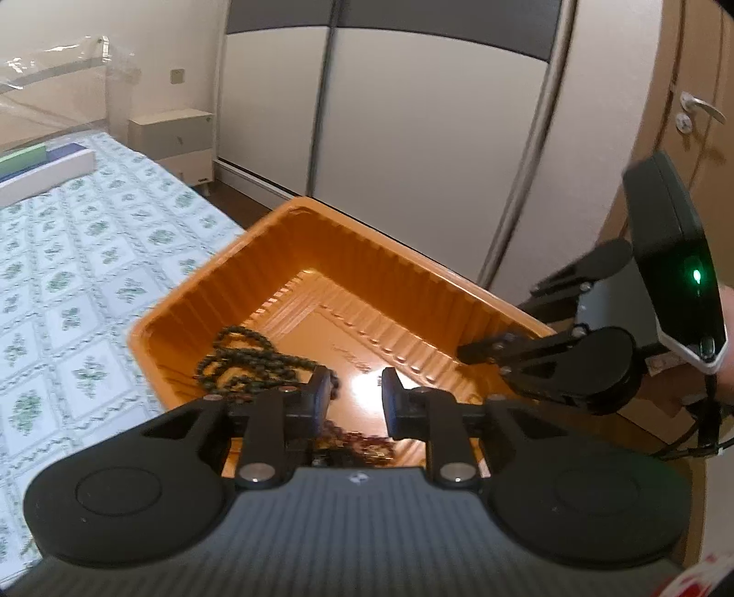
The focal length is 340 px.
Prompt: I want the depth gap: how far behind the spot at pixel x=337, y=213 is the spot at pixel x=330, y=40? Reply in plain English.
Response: 829 mm, approximately.

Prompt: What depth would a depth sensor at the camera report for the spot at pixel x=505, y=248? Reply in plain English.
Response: It's 1078 mm away.

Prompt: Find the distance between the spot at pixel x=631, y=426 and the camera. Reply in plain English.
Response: I'd say 870 mm.

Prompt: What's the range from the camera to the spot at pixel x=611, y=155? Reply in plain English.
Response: Estimated at 728 mm.

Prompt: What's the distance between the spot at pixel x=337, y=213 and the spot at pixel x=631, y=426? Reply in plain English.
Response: Approximately 1289 mm.

